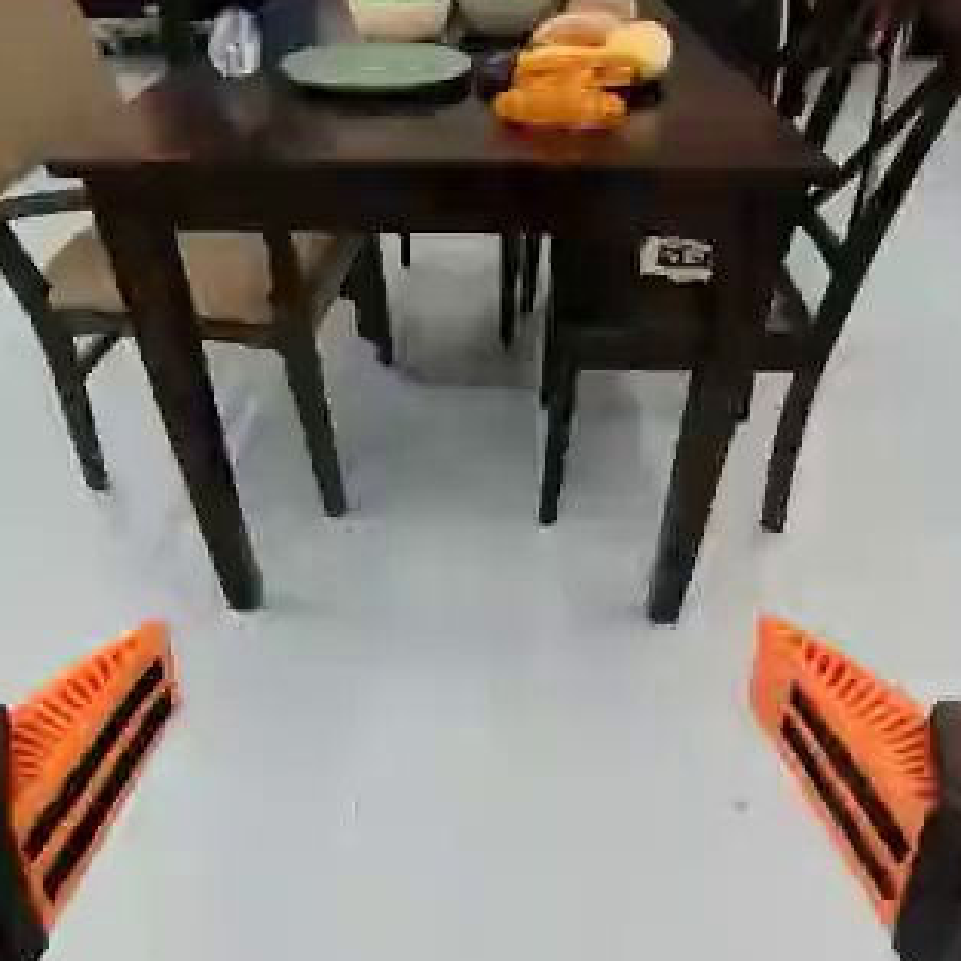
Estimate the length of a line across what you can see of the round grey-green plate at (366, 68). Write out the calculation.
Actual size ≈ 23.7 cm
Opposite edges: (283, 68), (469, 68)
Size in pixels = 469 − 283 = 186 px
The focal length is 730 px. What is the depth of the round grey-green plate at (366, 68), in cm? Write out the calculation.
Depth = focal length × actual size ÷ size in pixels = 730 × 23.7 ÷ 186 = 93.0 cm
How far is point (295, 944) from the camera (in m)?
0.824
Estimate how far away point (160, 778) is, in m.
0.964
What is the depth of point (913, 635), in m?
1.129
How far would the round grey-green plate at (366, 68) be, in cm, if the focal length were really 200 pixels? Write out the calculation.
Depth = focal length × actual size ÷ size in pixels = 200 × 23.7 ÷ 186 = 25.5 cm
